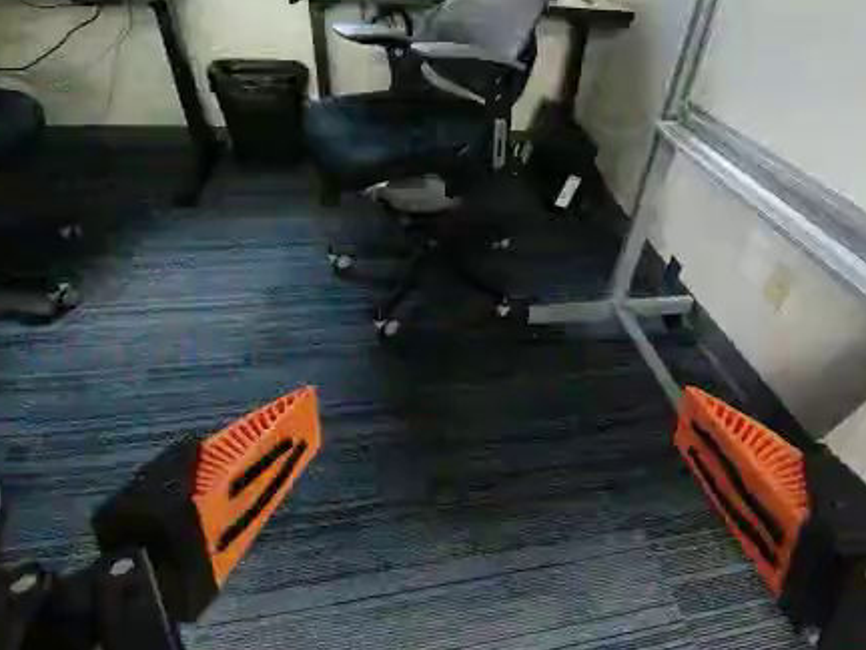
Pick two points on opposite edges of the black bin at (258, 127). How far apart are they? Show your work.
Physical span ≈ 44.8 cm
Edges: (258, 61), (258, 165)
Span in pixels = 165 - 61 = 104 px
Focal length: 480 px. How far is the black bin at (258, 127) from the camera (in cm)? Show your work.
Depth = focal length * physical span / span in pixels = 480 * 44.8 / 104 = 206.8 cm
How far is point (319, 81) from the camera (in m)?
2.219
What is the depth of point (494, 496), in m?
1.087
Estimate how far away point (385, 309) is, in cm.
143.9
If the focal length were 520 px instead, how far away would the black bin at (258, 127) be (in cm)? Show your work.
Depth = focal length * physical span / span in pixels = 520 * 44.8 / 104 = 224.0 cm
